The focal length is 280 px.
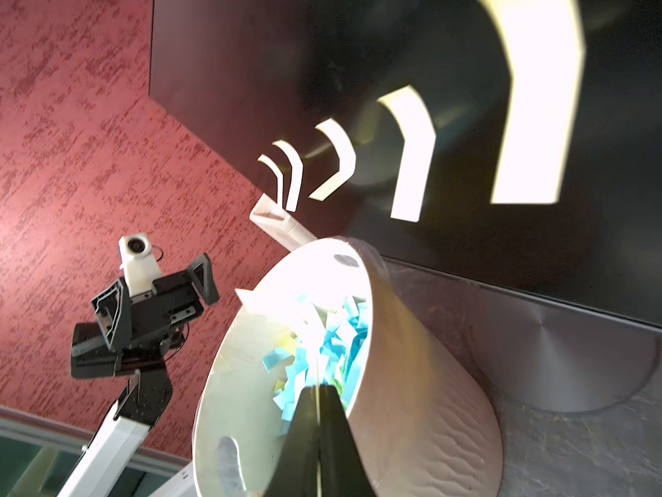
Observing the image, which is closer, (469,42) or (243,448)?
(469,42)

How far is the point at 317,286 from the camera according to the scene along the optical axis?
46.1 cm

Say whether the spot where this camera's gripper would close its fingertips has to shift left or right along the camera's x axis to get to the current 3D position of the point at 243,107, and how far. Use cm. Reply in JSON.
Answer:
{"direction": "left", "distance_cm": 7.7}

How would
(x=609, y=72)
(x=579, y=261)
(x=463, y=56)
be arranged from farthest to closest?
1. (x=579, y=261)
2. (x=463, y=56)
3. (x=609, y=72)

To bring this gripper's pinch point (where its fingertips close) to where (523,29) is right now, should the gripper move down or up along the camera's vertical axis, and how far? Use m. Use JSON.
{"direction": "up", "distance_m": 0.120}

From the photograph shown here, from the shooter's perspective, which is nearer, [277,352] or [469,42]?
[469,42]

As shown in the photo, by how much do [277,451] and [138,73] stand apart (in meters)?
0.78

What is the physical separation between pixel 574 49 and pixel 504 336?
1.325 feet

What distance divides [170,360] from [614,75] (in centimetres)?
90.3

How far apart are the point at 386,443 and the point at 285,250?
0.69 meters

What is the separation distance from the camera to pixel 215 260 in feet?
2.50

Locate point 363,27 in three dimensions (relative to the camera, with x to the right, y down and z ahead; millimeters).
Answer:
(15, -96, 129)

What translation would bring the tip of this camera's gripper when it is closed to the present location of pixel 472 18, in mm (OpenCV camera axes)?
(56, -128, 8)

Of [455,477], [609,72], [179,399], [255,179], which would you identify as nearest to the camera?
[609,72]

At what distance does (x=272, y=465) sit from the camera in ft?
1.12

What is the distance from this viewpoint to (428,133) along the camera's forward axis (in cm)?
16.2

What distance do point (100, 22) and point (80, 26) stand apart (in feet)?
0.13

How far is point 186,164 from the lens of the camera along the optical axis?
69.5 centimetres

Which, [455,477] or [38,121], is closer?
[455,477]

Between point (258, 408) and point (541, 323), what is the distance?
39.9 cm

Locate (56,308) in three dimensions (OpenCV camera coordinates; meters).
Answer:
(-0.631, 0.129, 0.604)

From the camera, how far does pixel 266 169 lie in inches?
14.53

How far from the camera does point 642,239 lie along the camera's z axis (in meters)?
0.15

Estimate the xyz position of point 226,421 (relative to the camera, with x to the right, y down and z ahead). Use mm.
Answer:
(-130, 200, 341)

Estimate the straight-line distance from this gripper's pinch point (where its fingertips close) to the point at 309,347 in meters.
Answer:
0.31

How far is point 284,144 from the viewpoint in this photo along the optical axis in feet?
0.90

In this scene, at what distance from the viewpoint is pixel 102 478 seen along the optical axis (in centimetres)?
37.7
